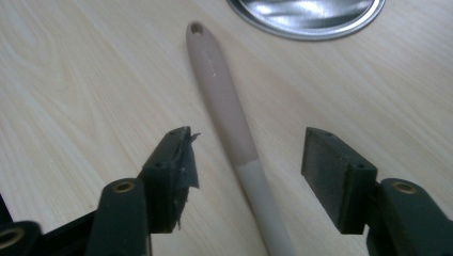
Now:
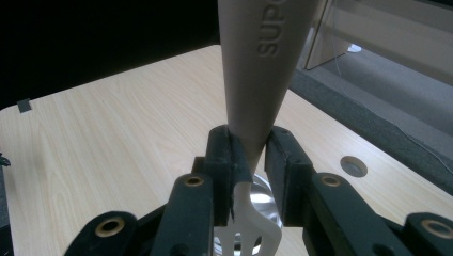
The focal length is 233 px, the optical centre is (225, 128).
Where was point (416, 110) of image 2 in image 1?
out of view
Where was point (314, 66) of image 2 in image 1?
out of view
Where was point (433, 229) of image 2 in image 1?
on the gripper
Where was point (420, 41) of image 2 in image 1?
out of view
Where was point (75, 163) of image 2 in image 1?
out of view
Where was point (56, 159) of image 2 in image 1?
out of view
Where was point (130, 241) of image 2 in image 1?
on the gripper
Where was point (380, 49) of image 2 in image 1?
out of view
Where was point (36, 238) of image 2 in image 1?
out of view
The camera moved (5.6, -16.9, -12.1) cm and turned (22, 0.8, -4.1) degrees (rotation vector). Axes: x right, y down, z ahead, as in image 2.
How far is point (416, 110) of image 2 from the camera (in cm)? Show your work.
Same point in image 1: out of view, so can't triangulate
Estimated depth: about 153.8 cm
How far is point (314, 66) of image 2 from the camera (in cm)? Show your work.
Same point in image 1: out of view, so can't triangulate
Estimated depth: about 182.3 cm
